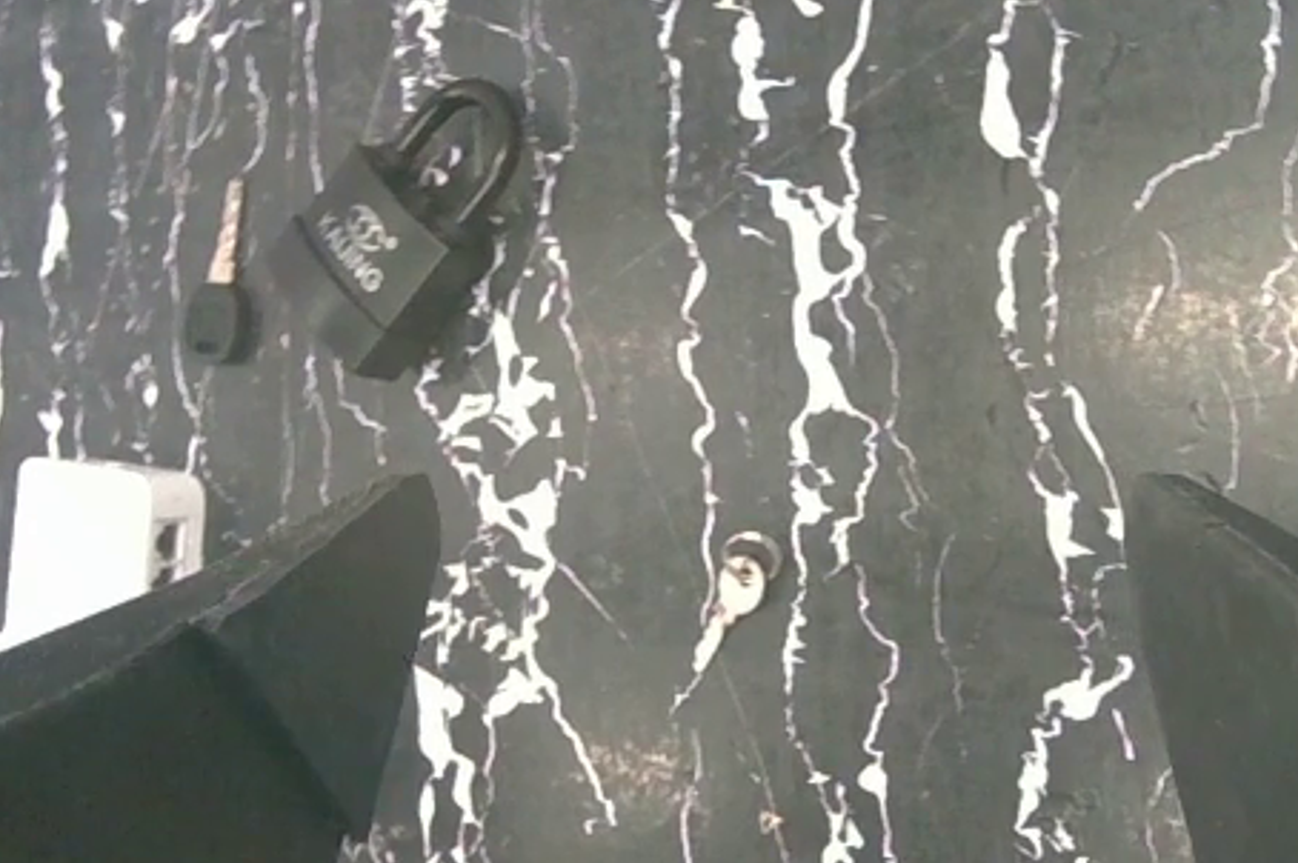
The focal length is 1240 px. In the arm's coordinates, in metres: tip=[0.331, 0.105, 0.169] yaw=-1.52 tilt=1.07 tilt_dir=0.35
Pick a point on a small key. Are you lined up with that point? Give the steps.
Small key: at (215, 310)
Where the gripper would land if lowered vertically: (1072, 488)
Offset right in the picture ≈ -0.286 m
Offset up in the picture ≈ 0.061 m
Picture right, in the arm's axes = (cos(yaw), sin(yaw)) = (cos(-1.52), sin(-1.52)) = (0.051, -0.999)
Picture up, in the arm's axes = (-sin(yaw), cos(yaw)) = (0.999, 0.051)
Move = offset right · picture right + offset up · picture up = -0.286 · (0.051, -0.999) + 0.061 · (0.999, 0.051) = (0.046, 0.289) m
Target = tip + move = (0.331, 0.105) + (0.046, 0.289) = (0.377, 0.394) m
Distance to move = √(0.046² + 0.289²) = 0.293 m
Lined up (within 0.02 m)? 0.293 ≥ 0.02, so no
